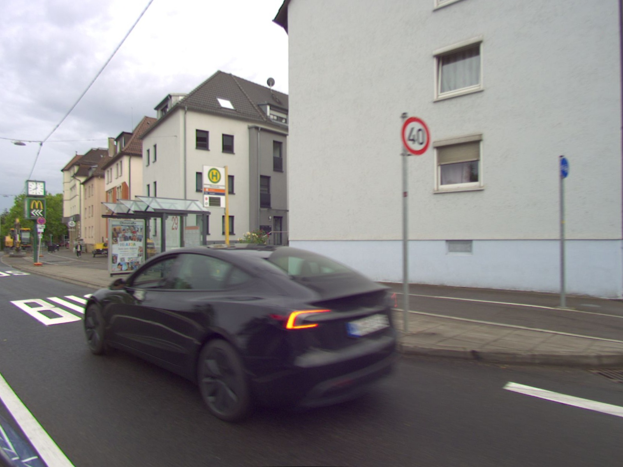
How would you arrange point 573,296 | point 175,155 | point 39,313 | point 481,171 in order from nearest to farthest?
1. point 39,313
2. point 573,296
3. point 481,171
4. point 175,155

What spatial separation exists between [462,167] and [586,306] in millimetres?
4904

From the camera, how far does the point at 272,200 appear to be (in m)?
29.1

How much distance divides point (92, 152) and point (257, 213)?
2249 inches

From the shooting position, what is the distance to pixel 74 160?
73111 mm

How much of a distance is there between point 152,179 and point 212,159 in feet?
22.6

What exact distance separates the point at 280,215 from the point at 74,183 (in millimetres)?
53719

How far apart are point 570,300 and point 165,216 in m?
11.6

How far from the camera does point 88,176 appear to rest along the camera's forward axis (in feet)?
182

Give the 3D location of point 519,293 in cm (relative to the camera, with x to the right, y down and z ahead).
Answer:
(528, 149, 996)

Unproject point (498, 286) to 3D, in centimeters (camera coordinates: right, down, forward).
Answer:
(489, 136, 1027)

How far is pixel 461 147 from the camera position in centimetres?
1111

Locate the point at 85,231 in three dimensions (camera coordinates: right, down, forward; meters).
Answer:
(-33.42, -0.32, 57.04)

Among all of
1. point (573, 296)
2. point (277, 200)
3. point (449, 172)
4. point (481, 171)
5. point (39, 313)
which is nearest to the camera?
point (39, 313)

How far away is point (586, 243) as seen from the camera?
9.07 metres

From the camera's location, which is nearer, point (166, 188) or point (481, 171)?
point (481, 171)

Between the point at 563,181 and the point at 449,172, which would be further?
the point at 449,172

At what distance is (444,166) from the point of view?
11.5 m

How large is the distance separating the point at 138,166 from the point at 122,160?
1575mm

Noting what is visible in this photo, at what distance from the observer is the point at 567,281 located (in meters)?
9.31

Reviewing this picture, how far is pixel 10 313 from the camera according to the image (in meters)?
8.21

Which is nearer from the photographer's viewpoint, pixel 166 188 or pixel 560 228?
pixel 560 228

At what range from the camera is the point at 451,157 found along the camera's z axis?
11109 mm
